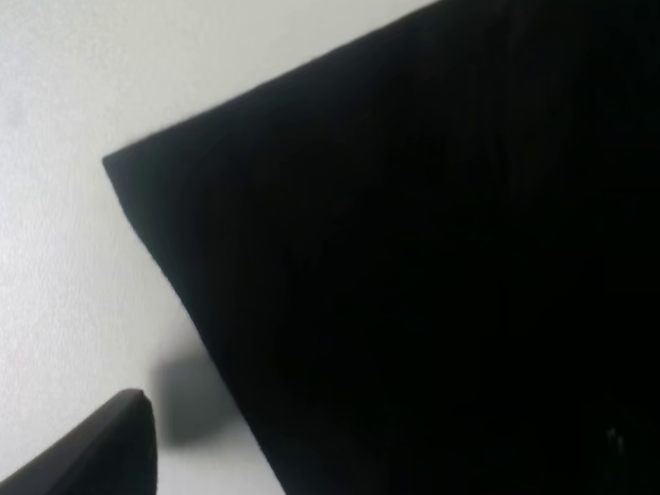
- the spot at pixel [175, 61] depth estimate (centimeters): 9.7
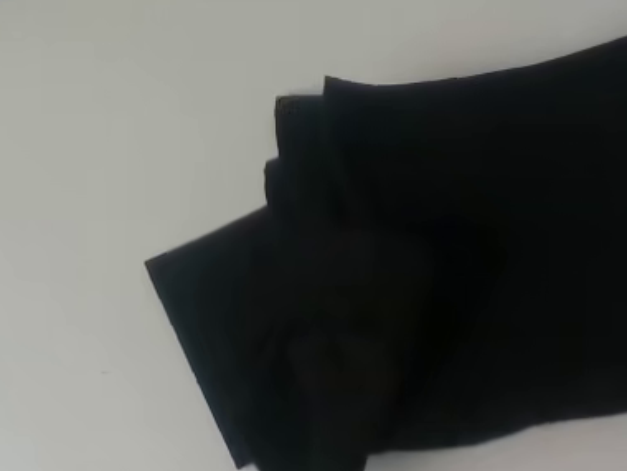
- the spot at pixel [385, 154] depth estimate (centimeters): 42.9
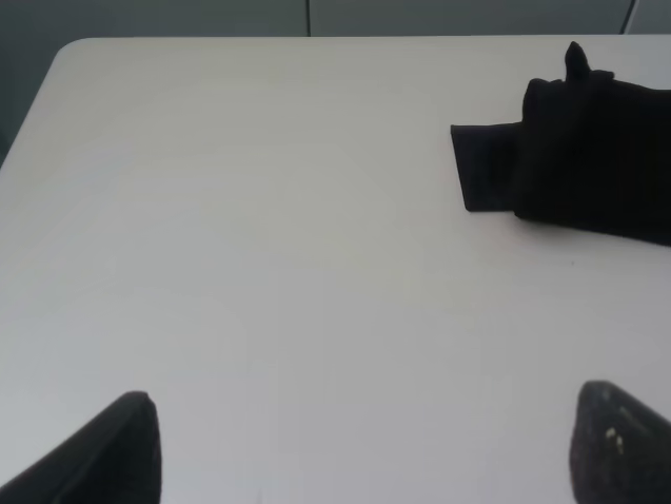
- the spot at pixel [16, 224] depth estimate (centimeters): 48.0
